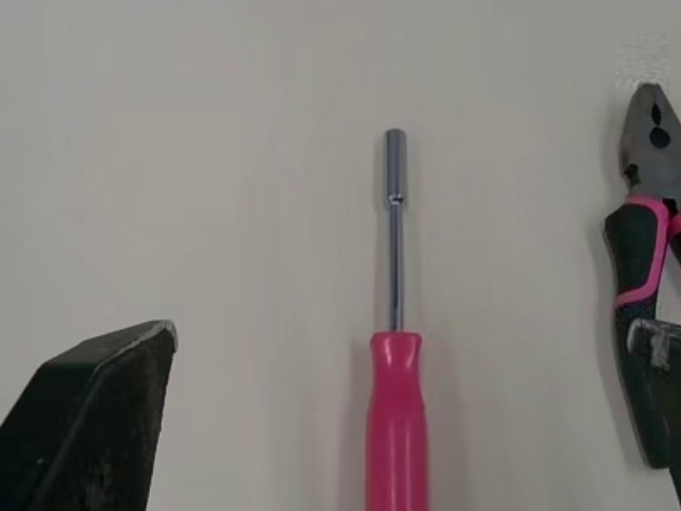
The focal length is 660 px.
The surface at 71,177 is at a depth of 277 mm.
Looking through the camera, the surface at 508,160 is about 279 mm away.
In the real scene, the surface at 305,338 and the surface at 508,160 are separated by 115 mm, point to point.
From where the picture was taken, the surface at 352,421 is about 236 mm away.
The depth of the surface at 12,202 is 273 mm.
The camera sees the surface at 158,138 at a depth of 284 mm.
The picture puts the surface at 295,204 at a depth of 270 mm.
